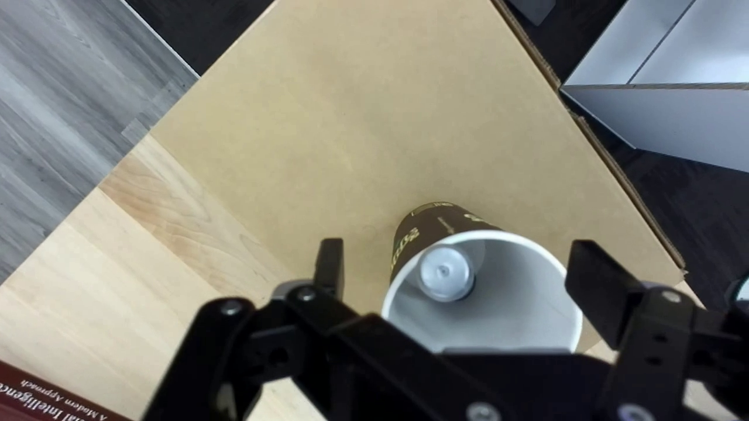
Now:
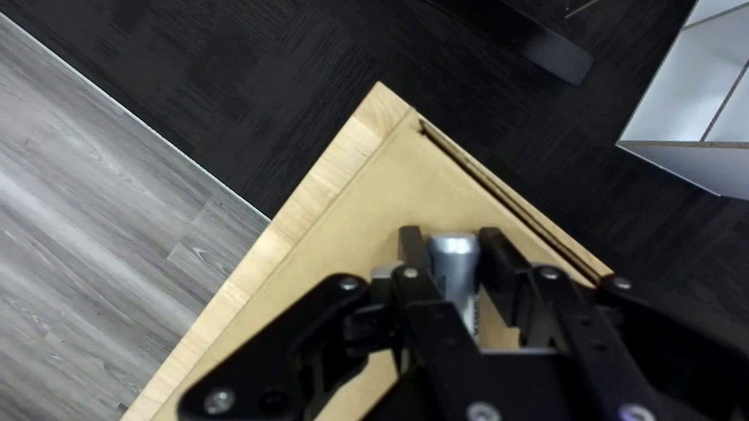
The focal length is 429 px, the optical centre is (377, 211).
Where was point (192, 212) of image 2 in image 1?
[152, 89]
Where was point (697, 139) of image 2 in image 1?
[624, 83]
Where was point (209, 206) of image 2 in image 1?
[171, 85]
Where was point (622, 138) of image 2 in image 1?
[566, 83]
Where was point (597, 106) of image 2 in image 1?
[550, 50]
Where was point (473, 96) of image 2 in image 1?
hidden
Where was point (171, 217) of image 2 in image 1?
[130, 91]
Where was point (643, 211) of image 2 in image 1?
hidden
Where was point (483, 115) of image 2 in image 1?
hidden
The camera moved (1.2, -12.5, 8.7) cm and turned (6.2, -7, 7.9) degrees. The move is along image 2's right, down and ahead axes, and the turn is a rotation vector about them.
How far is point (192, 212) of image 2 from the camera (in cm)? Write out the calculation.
Same point in image 1: (152, 89)
Lens distortion: small
Without the rotation = (152, 89) rotated by (-6.2, 7, -7.9) degrees = (208, 169)
Shift in y = 169 - 212 = -43 px
Pixels from centre = 169 - 211 = -42 px
Depth = (focal length · move down - pixels from centre · move ahead) / shift = (429 · (-12.5) - (-42) · 8.7) / (-43) = (-5362.5 - (-365.4)) / (-43) = -4997.1 / (-43) = 116.2 cm
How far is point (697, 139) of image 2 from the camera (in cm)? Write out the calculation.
Same point in image 1: (624, 83)
Lens distortion: small
Without the rotation = (624, 83) rotated by (-6.2, 7, -7.9) degrees = (671, 86)
Shift in y = 86 - 139 = -53 px
Pixels from centre = 86 - 211 = -125 px
Depth = (focal length · move down - pixels from centre · move ahead) / shift = (429 · (-12.5) - (-125) · 8.7) / (-53) = (-5362.5 - (-1087.5)) / (-53) = -4275 / (-53) = 80.7 cm
